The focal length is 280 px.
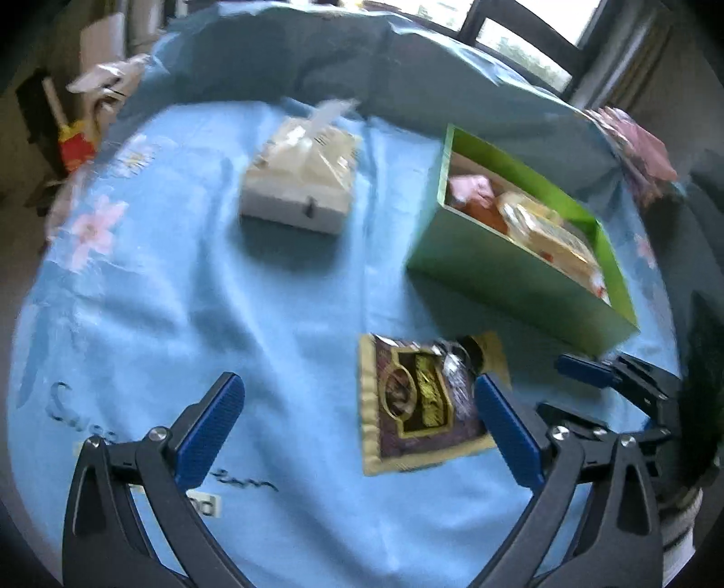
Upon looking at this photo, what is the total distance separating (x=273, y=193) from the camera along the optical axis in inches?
7.69

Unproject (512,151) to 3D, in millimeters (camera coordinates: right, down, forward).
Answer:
(305, -295, 449)

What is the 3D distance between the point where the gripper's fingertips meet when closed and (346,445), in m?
0.053

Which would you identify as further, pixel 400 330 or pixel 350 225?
pixel 350 225

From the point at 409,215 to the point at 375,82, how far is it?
30.2 cm

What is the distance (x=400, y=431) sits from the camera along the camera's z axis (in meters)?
0.149

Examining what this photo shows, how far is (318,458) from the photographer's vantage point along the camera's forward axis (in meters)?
0.134

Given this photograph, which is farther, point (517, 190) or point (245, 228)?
point (517, 190)

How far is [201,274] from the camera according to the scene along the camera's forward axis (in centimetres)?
17.4

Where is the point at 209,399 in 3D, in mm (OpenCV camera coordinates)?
(-55, 37, 83)

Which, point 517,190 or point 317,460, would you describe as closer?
point 317,460

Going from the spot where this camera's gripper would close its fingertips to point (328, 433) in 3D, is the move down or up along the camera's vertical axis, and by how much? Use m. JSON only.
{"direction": "down", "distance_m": 0.044}

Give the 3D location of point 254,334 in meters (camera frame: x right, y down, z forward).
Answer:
(-0.068, 0.023, 0.161)

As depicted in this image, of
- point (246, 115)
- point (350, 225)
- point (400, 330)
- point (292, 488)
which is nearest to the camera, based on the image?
point (292, 488)

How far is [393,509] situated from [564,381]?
0.203 metres

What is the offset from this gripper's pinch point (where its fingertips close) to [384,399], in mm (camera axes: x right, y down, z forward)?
(13, 26, 26)

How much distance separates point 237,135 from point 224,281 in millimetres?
219

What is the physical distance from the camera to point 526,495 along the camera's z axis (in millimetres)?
142

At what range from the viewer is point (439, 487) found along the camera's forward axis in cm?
13.9

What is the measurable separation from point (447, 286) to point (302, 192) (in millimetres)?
144

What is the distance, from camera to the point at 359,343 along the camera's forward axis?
6.94 inches

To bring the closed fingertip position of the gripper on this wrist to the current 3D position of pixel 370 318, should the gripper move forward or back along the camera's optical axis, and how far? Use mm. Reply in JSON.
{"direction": "forward", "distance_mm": 69}

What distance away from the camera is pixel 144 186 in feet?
0.655

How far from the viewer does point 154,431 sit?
0.060 meters

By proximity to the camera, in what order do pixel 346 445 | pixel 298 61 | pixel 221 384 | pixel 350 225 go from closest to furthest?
pixel 221 384
pixel 346 445
pixel 350 225
pixel 298 61

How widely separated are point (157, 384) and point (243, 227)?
13.8cm

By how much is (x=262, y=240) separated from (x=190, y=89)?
0.421 meters
